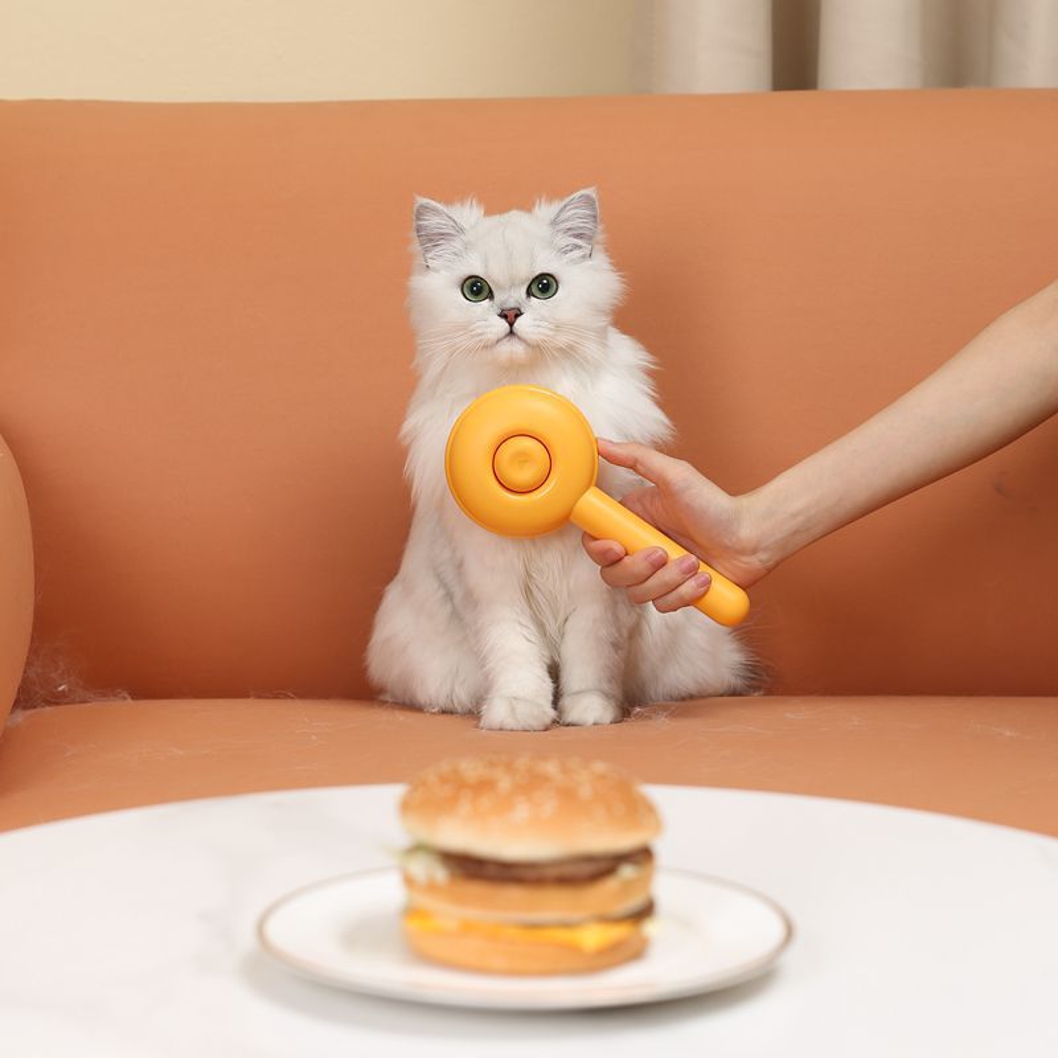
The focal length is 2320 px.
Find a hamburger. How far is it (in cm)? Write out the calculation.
Location: (528, 864)
Edge pixels: (404, 856), (652, 874)
Size in the image = sqrt((652 - 404)^2 + (874 - 856)^2) = 249 px
Real size ≈ 9.6 cm
Depth = focal length * real size / size in the image = 2320 * 9.6 / 249 = 89.4 cm
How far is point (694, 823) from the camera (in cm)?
107.9
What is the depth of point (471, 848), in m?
0.89
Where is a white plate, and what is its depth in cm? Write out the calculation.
Location: (385, 967)
Edge pixels: (262, 943), (782, 947)
Size in the image = sqrt((782 - 262)^2 + (947 - 943)^2) = 520 px
Real size ≈ 20.0 cm
Depth = focal length * real size / size in the image = 2320 * 20.0 / 520 = 89.2 cm
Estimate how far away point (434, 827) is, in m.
0.90
